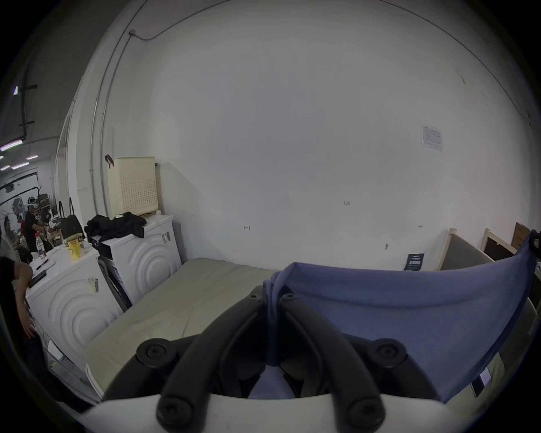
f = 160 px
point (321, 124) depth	81.6 centimetres
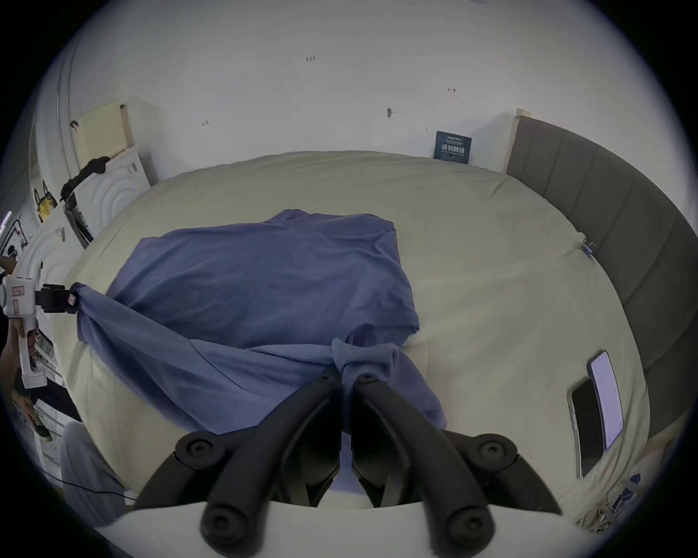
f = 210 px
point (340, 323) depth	21.8 centimetres
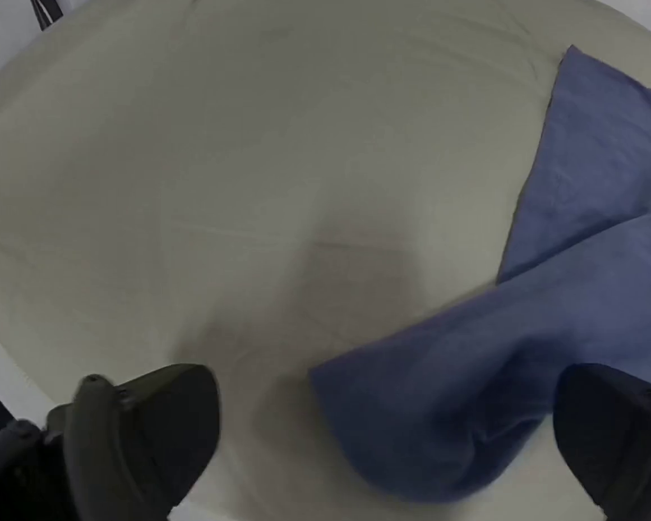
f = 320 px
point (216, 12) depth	26.7 centimetres
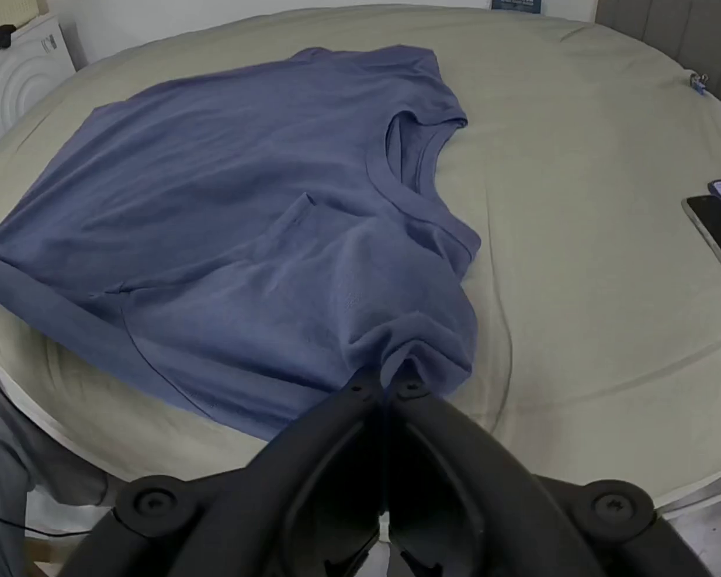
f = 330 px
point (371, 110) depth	31.6 centimetres
